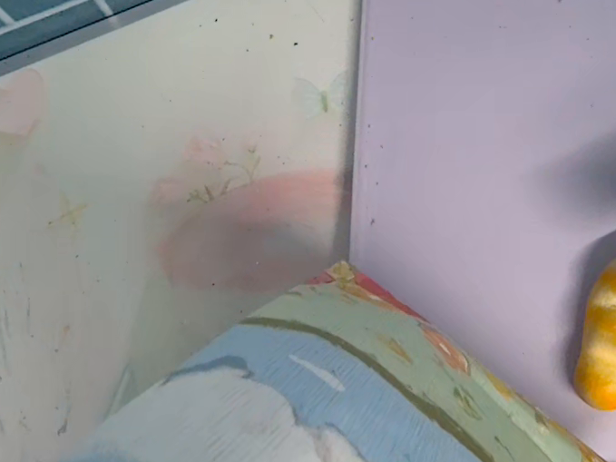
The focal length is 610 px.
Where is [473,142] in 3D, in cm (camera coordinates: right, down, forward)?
(12.2, -5.9, 42.8)

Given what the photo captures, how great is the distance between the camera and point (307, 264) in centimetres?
43.1

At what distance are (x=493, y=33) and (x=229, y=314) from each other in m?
0.272

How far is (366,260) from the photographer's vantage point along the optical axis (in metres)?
0.423

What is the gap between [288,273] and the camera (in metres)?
0.432

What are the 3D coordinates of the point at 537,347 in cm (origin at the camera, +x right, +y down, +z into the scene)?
(15.6, 7.3, 39.8)

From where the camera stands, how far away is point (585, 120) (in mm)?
422

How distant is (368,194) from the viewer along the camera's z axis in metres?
0.430

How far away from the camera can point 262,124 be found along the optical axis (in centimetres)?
45.3

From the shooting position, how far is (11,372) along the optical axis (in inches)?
17.63

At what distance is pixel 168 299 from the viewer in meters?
0.441

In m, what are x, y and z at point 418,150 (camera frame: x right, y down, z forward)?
(0.082, -0.054, 0.432)

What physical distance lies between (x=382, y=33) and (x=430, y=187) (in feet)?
0.383

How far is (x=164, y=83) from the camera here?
1.539 ft

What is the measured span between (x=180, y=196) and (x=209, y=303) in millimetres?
75
